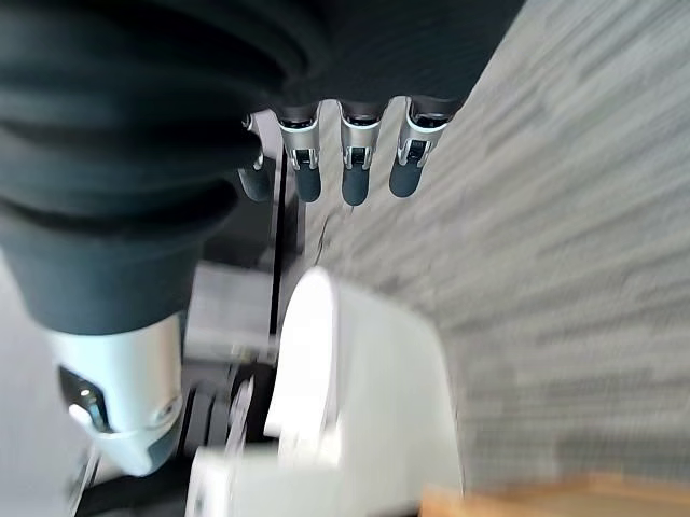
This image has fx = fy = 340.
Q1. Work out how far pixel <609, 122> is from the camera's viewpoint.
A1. 70.6 centimeters

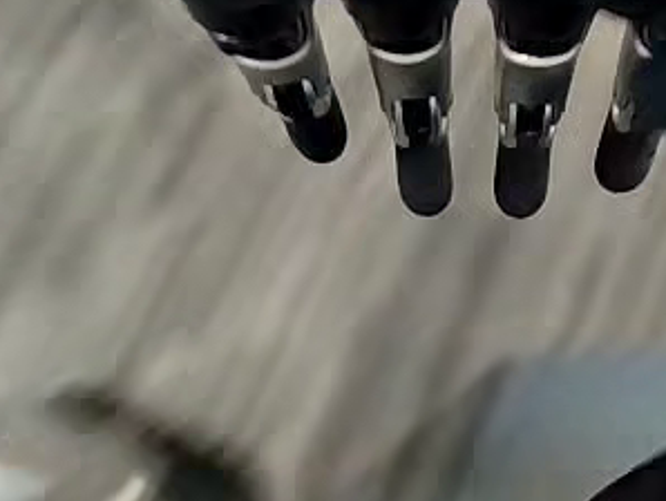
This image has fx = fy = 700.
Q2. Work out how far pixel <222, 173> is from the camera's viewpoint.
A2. 63.5 centimeters

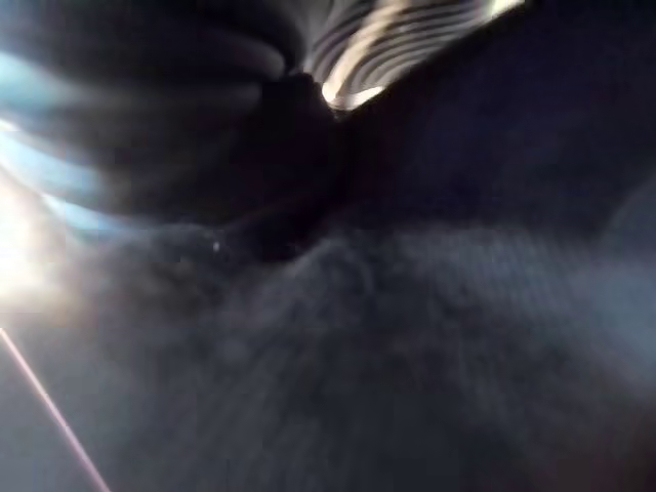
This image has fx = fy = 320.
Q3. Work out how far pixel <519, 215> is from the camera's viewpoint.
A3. 6.8 centimeters

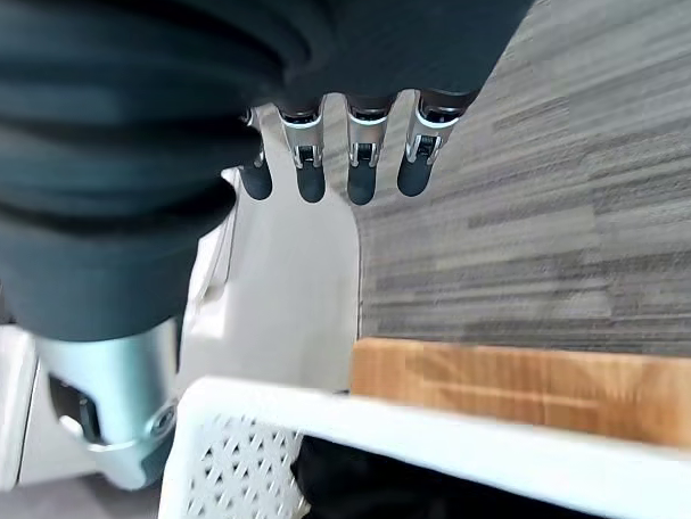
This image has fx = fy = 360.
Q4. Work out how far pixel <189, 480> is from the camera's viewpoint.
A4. 17.3 centimeters

